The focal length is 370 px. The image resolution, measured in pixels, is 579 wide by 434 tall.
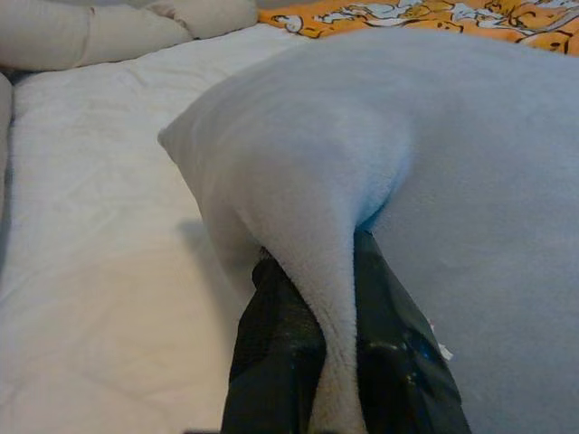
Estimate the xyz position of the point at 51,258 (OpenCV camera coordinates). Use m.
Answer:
(-0.249, 0.041, 0.378)

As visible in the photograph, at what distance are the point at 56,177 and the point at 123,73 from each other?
36.8cm

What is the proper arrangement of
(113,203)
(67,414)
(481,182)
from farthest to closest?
(113,203)
(67,414)
(481,182)

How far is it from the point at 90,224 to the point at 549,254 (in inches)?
16.88

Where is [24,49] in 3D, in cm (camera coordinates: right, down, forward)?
(-59.3, -37.4, 81.2)

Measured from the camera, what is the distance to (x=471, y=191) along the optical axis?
10.7 centimetres

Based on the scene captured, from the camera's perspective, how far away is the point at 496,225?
0.111 meters

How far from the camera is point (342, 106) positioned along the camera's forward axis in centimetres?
11.1

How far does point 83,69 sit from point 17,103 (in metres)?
0.158

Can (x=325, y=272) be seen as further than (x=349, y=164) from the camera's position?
No

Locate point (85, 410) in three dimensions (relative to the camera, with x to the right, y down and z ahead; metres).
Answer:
(-0.148, 0.136, 0.261)

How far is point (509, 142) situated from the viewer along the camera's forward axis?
0.387 ft

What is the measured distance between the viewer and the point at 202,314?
0.311 metres

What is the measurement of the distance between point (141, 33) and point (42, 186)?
1.893ft

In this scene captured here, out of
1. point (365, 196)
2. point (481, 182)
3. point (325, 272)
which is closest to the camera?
point (325, 272)

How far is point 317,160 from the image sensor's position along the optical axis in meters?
0.081

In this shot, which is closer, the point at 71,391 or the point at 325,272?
the point at 325,272

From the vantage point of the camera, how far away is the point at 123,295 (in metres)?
0.333

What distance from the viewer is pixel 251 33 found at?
855 mm

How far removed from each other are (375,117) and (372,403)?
8.0 cm

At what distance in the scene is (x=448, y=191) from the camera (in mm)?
109

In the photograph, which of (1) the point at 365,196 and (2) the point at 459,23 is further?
(2) the point at 459,23

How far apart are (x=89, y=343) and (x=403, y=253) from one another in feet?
0.975
